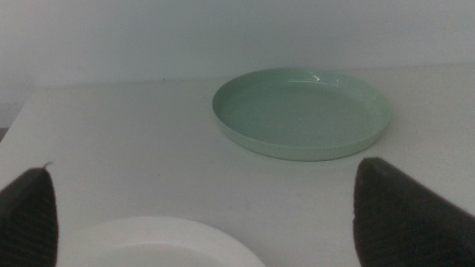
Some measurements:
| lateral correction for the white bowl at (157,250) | Left. |
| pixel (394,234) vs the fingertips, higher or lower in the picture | Lower. |
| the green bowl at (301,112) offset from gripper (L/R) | 0.121 m to the right. |
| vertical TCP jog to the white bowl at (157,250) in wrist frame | 0.185 m down. |
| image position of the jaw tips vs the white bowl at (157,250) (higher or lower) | Higher. |
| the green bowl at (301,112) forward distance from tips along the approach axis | 0.393 m. |
